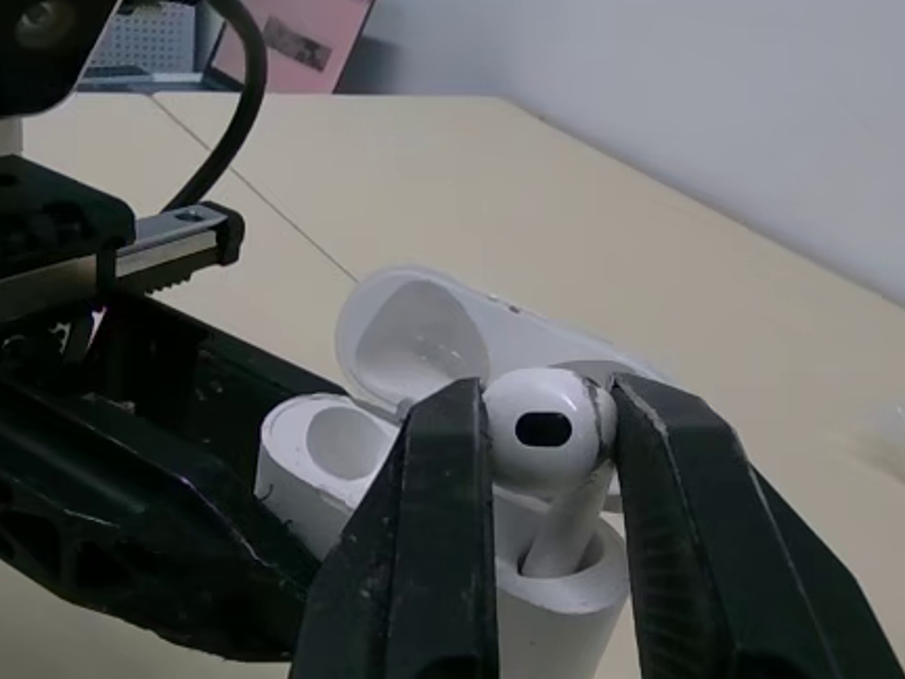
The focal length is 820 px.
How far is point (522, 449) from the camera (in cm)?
9.1
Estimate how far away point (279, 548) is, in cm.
9.8
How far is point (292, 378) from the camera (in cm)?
13.3
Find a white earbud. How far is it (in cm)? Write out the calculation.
Location: (547, 428)
Edge pixels: (545, 370), (572, 571)
Apparent span = √((572 - 545)² + (571 - 370)²) = 203 px
True span ≈ 2.5 cm
Depth = focal length × true span / apparent span = 820 × 2.5 / 203 = 10.1 cm
